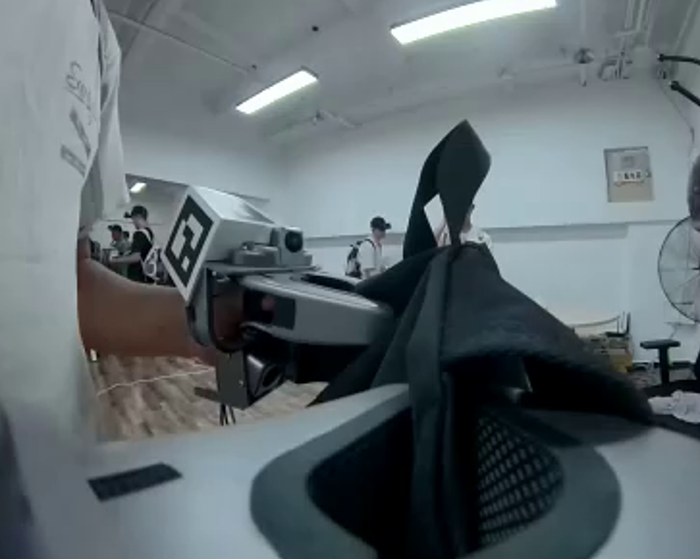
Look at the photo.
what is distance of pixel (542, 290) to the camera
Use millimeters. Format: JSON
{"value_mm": 2522}
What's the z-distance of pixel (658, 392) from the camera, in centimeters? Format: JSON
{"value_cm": 85.7}
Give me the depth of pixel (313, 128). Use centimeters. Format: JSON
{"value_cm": 421.0}
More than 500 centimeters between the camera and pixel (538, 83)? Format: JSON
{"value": false}
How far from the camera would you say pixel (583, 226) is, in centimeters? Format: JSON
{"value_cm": 219.4}
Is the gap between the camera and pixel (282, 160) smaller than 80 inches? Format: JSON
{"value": false}
